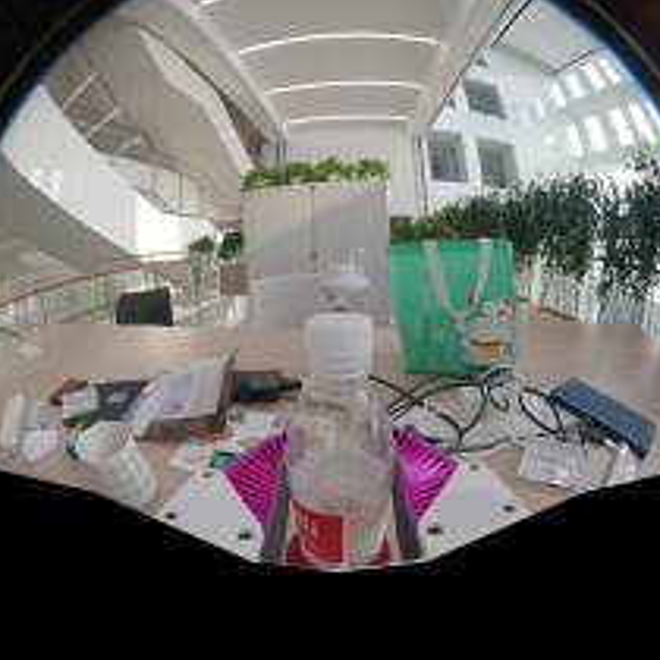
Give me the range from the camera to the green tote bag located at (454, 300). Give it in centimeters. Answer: 44 centimeters, roughly.
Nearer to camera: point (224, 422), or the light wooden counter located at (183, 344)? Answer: Point (224, 422), it seems.
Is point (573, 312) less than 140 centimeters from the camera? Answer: Nope.
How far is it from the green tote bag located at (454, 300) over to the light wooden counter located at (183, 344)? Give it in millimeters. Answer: About 702 millimeters.
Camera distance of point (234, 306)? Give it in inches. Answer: Somewhere near 127 inches.
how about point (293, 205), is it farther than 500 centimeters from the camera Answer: Nope.
